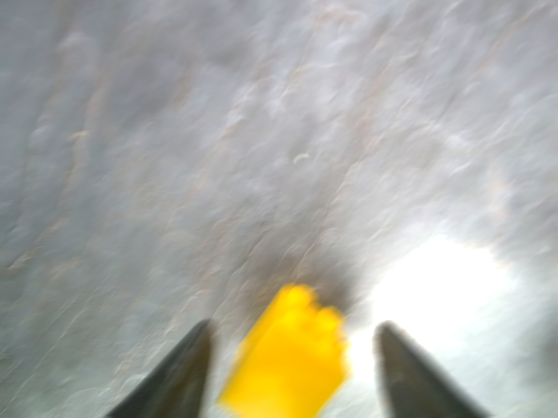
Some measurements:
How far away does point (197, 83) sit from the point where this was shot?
10.9 centimeters

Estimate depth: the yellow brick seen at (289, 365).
8.2 centimeters

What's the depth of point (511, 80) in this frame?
9.1 centimeters

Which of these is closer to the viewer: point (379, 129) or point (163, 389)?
Point (163, 389)

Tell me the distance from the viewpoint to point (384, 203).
10.3 centimeters

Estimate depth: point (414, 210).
10.2 centimeters

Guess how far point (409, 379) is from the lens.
6.5 centimeters

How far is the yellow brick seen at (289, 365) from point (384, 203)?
7.3 centimeters

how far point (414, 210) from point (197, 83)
11.1 centimeters

